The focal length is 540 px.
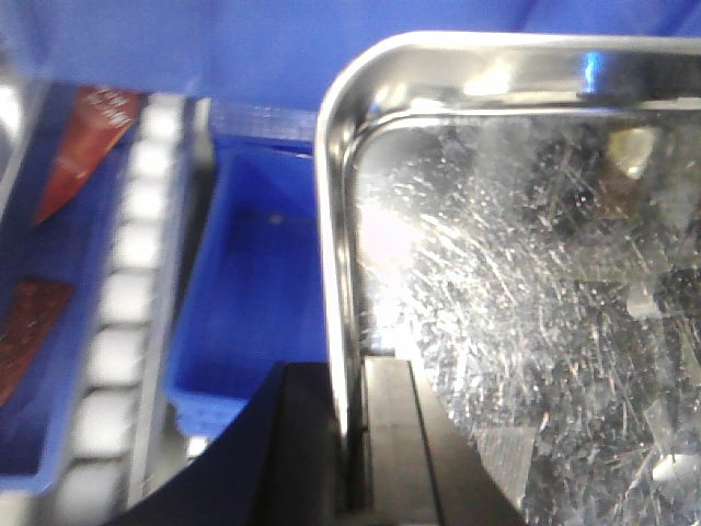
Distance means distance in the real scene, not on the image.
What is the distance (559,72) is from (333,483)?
14.6 cm

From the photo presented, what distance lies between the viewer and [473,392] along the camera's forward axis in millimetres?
139

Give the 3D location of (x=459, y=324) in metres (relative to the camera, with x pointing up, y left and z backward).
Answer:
(-0.022, -0.032, -0.141)

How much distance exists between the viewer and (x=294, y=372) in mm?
111

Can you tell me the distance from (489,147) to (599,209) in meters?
0.04

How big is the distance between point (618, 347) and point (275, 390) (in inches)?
4.09

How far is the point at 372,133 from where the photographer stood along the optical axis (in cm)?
16.7

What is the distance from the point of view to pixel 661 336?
162 millimetres

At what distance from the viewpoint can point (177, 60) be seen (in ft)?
1.00

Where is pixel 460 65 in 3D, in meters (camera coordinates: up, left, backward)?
(0.054, -0.038, -0.165)

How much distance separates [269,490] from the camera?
78 mm

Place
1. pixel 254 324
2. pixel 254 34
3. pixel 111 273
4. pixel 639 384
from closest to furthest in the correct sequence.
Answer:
1. pixel 639 384
2. pixel 254 34
3. pixel 111 273
4. pixel 254 324

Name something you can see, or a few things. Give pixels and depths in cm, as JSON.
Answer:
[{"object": "roller track", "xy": [122, 318], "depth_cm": 37.9}]

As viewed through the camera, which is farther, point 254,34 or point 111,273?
point 111,273

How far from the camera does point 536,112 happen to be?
0.586ft

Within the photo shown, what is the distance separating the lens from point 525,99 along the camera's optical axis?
0.581 ft

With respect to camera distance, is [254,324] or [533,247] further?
[254,324]

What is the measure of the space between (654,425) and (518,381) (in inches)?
1.85
